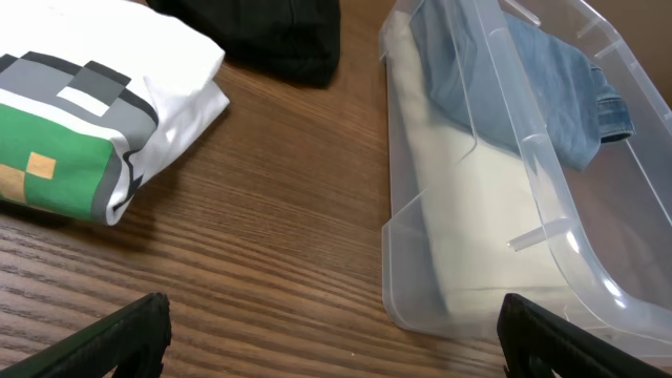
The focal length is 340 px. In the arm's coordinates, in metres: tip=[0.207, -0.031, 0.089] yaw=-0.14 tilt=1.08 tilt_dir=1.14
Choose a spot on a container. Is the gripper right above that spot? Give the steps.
Container: at (509, 224)
Spot straight below the gripper: (235, 349)
Offset right in the picture ≈ 0.090 m
Offset up in the picture ≈ 0.048 m
Picture right, in the arm's axes = (cos(yaw), sin(yaw)) = (cos(-0.14), sin(-0.14)) = (0.990, -0.140)
Picture up, in the arm's axes = (-sin(yaw), cos(yaw)) = (0.140, 0.990)
Move = offset right × picture right + offset up × picture up = 0.090 × (0.990, -0.140) + 0.048 × (0.140, 0.990) = (0.096, 0.035) m
Target = tip + move = (0.207, -0.031) + (0.096, 0.035) = (0.303, 0.004) m
Distance to move = √(0.096² + 0.035²) = 0.102 m
Lined up (within 0.02 m)? 0.102 ≥ 0.02, so no
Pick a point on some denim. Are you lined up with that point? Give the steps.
Denim: at (582, 104)
Spot straight below the gripper: (235, 349)
Offset right in the picture ≈ 0.280 m
Offset up in the picture ≈ 0.229 m
Picture right, in the arm's axes = (cos(yaw), sin(yaw)) = (cos(-0.14), sin(-0.14)) = (0.990, -0.140)
Picture up, in the arm's axes = (-sin(yaw), cos(yaw)) = (0.140, 0.990)
Move = offset right × picture right + offset up × picture up = 0.280 × (0.990, -0.140) + 0.229 × (0.140, 0.990) = (0.309, 0.188) m
Target = tip + move = (0.207, -0.031) + (0.309, 0.188) = (0.516, 0.157) m
Distance to move = √(0.309² + 0.188²) = 0.362 m
Lined up (within 0.02 m)? 0.362 ≥ 0.02, so no
